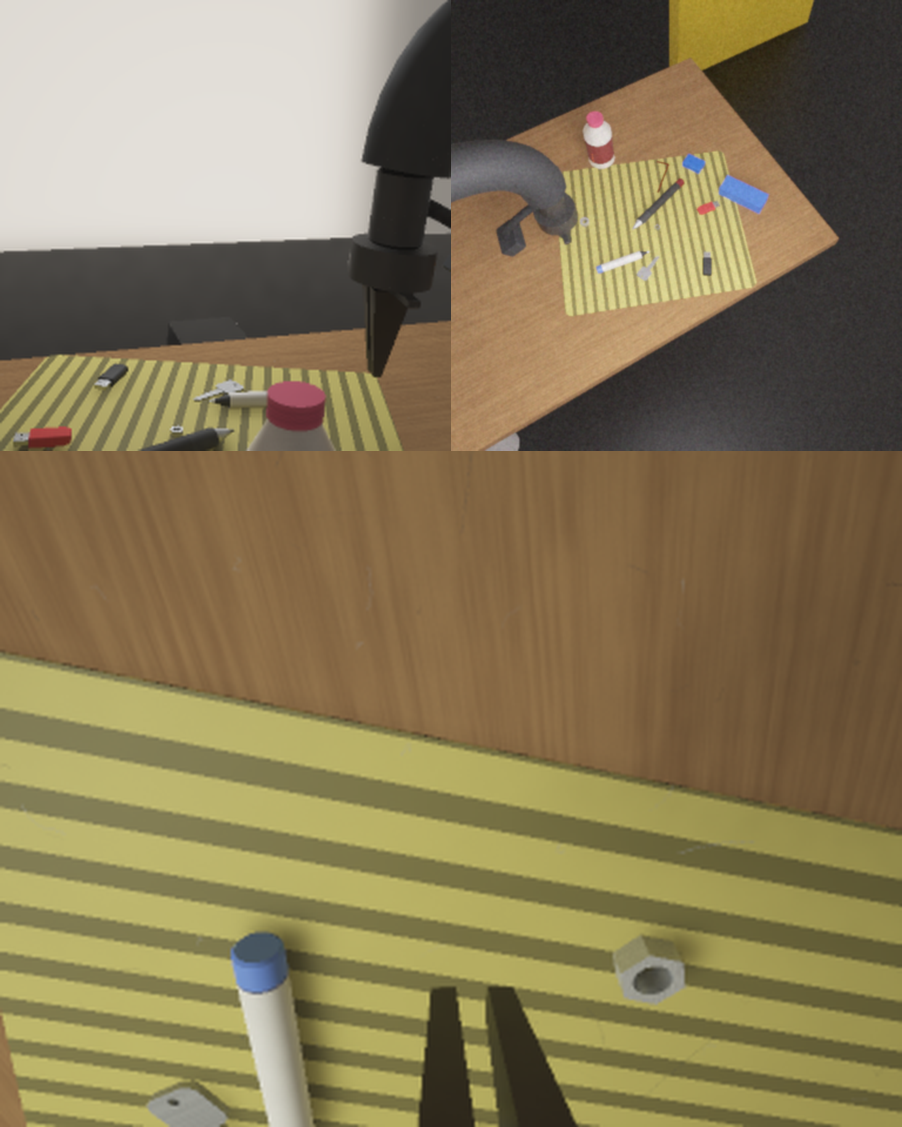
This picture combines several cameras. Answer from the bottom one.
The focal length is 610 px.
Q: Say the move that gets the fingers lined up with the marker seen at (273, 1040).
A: left: 4.8 cm; down: 5.8 cm
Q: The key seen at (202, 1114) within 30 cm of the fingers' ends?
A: yes
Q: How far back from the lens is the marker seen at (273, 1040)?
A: 17.1 cm
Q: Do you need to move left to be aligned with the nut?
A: no
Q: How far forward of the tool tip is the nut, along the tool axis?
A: 5.0 cm
